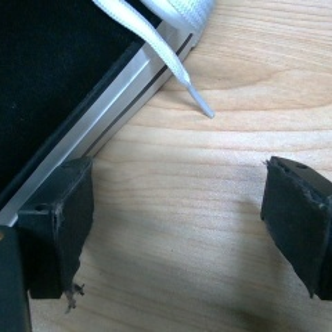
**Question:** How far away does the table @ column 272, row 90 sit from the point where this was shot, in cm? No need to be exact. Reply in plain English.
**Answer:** From the viewpoint of this photo, the table @ column 272, row 90 is 14 centimetres away.

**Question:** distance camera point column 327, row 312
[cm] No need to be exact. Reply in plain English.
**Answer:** Point column 327, row 312 lies at roughly 9 centimetres from the camera.

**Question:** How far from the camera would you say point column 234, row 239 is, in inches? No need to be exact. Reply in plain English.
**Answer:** From where the picture was taken, point column 234, row 239 is about 4 inches away.

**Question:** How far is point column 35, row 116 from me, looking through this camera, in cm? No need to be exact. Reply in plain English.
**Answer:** Along the camera's viewing axis, point column 35, row 116 is 8 centimetres out.

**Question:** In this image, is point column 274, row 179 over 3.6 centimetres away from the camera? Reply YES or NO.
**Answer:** YES

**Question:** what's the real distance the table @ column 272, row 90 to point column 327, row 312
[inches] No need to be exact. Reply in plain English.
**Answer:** The segment joining the table @ column 272, row 90 and point column 327, row 312 has a length of 4 inches.

